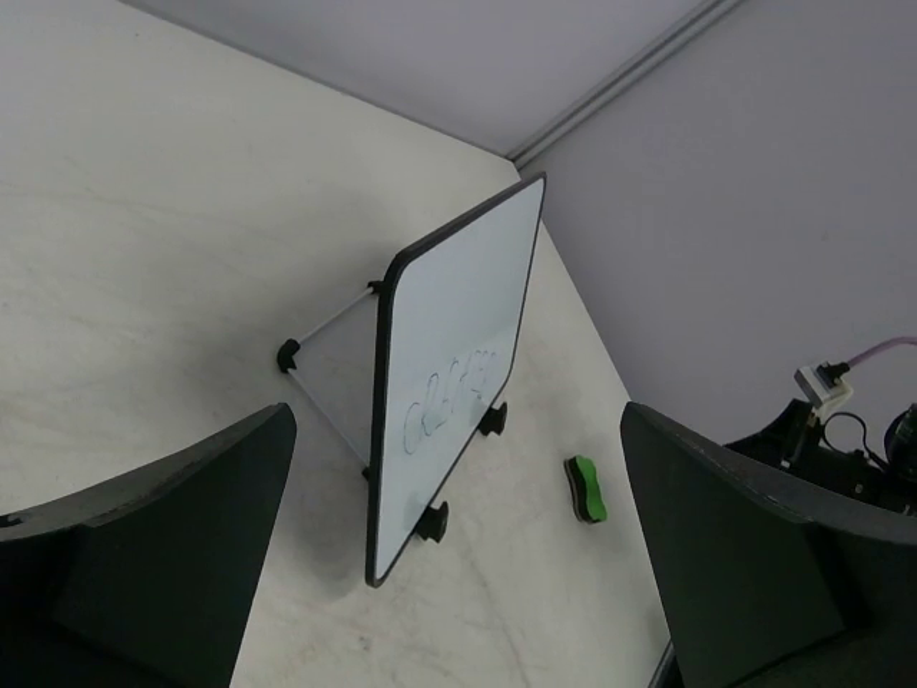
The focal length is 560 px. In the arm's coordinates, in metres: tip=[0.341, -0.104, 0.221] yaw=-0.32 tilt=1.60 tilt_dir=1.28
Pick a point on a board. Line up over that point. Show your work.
Board: pixel (453, 290)
Spot straight below the gripper: (131, 599)
Offset right in the image ≈ 0.068 m
Offset up in the image ≈ 0.160 m
Image right, in the arm's axes = (cos(yaw), sin(yaw)) = (cos(-0.32), sin(-0.32)) = (0.949, -0.315)
Image up, in the arm's axes = (-sin(yaw), cos(yaw)) = (0.315, 0.949)
Move = offset right · image right + offset up · image up = 0.068 · (0.949, -0.315) + 0.160 · (0.315, 0.949) = (0.115, 0.130) m
Goal = tip + move = (0.341, -0.104) + (0.115, 0.130) = (0.456, 0.026) m
Length of the move = √(0.115² + 0.130²) = 0.174 m
Already lined up (within 0.02 m)? 0.174 ≥ 0.02, so no
